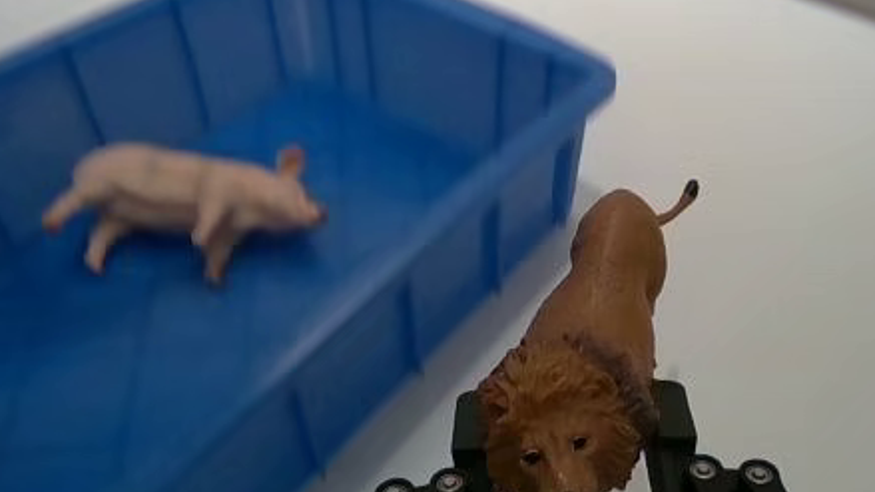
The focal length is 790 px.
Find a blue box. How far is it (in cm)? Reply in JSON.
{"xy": [451, 4], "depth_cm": 33.0}
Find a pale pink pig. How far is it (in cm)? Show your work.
Pixel: (184, 190)
Edge pixels: (47, 207), (324, 218)
Apparent span = sqrt((324 - 47)**2 + (218 - 207)**2) = 277 px
Physical span ~ 9.7 cm
Distance from the camera = focal length * physical span / apparent span = 790 * 9.7 / 277 = 27.7 cm
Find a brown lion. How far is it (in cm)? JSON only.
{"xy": [583, 335], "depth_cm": 15.7}
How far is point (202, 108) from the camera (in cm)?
34.8
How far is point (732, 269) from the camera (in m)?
0.328
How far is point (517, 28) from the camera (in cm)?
32.0
